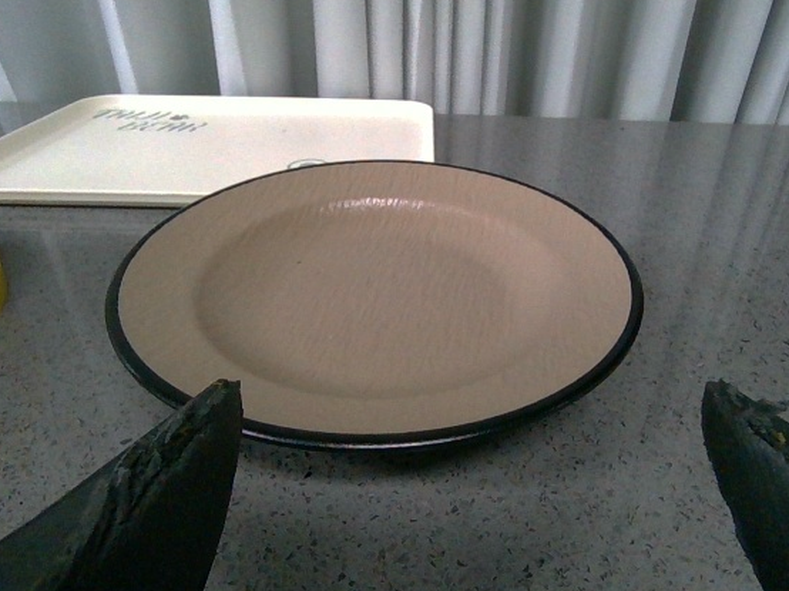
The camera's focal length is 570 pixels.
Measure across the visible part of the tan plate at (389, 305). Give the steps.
Real size ≈ 20.7 cm
Edges: (107, 304), (641, 304)
Apparent size = 641 - 107 = 534 px
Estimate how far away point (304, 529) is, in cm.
18.7
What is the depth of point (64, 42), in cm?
65.5
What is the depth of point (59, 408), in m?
0.23
